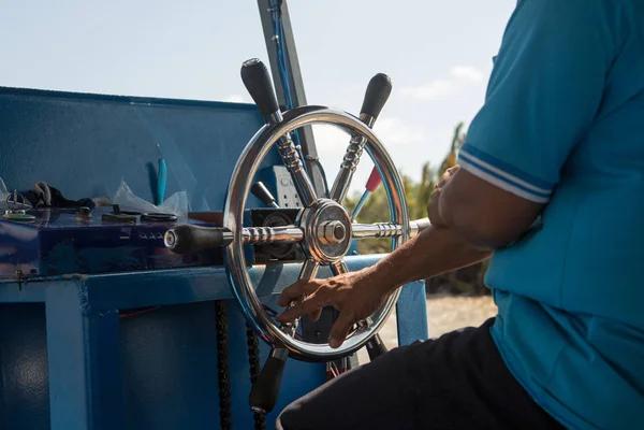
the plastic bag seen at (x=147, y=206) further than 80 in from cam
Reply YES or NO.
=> YES
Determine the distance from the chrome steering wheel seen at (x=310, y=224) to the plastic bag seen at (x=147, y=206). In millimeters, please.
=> Around 503 mm, point to point.
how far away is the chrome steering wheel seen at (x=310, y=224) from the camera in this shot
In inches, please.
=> Estimated at 89.9 in.
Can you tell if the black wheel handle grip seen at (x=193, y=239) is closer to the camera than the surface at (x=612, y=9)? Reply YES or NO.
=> NO
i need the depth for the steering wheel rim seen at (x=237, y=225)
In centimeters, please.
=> That's 216.0 cm.
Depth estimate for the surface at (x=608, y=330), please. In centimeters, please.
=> Somewhere near 177.7 cm.
